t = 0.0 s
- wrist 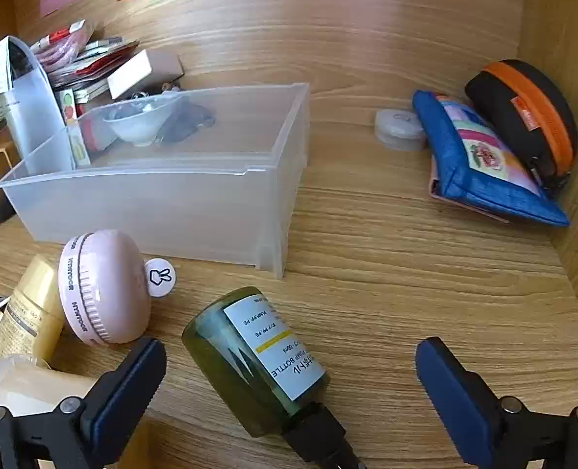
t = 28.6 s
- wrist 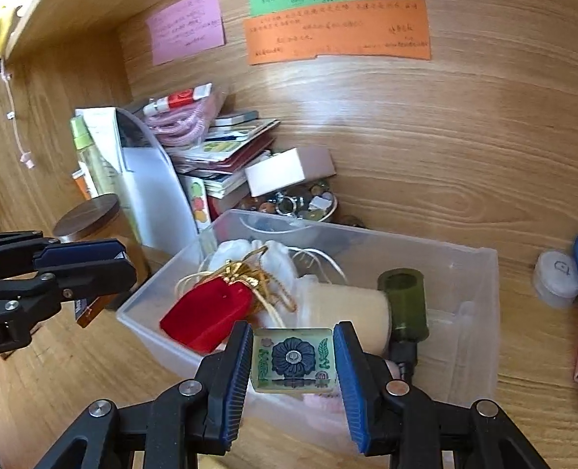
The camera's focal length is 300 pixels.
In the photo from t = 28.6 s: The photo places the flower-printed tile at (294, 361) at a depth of 113 millimeters.
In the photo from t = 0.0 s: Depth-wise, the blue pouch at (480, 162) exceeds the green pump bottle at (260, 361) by 90 millimeters.
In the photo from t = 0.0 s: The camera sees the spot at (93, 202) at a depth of 170 millimeters.
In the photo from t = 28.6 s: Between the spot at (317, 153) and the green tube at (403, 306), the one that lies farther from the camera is the spot at (317, 153).
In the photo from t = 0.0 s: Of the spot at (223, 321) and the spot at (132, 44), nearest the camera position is the spot at (223, 321).
